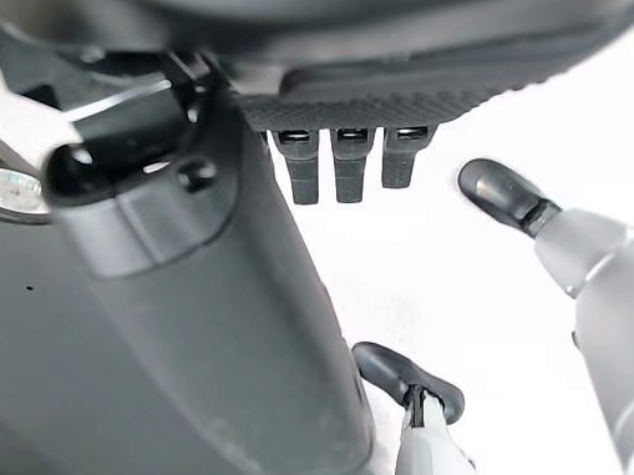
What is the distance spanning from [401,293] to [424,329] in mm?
66

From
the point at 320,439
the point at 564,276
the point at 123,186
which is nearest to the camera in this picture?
the point at 123,186

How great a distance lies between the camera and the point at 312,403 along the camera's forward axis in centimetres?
6.8

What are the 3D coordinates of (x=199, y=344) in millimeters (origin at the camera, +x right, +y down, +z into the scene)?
(-18, 16, 56)

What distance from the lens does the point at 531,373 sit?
564 mm

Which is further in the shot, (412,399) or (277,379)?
(412,399)

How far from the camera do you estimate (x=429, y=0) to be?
44 mm

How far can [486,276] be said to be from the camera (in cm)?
56.2

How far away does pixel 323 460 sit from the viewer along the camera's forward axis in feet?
0.240

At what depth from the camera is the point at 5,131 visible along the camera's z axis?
2.380 ft

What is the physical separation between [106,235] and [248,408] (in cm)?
3.6

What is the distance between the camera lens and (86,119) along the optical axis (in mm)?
52

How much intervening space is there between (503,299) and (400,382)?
0.196 metres

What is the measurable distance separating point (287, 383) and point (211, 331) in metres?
0.017

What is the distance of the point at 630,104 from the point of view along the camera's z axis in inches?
19.32

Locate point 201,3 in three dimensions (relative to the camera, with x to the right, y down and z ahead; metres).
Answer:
(-0.013, -0.027, 0.043)

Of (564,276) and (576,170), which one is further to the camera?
(576,170)

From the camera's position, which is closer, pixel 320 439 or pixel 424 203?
pixel 320 439

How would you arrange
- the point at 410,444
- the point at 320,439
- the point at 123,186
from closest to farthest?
the point at 123,186
the point at 320,439
the point at 410,444

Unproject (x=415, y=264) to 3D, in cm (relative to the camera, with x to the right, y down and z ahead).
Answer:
(15.1, 4.2, 58.3)

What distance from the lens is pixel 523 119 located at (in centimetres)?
52.6

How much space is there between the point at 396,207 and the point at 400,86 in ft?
1.739

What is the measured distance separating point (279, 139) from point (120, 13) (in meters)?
0.100
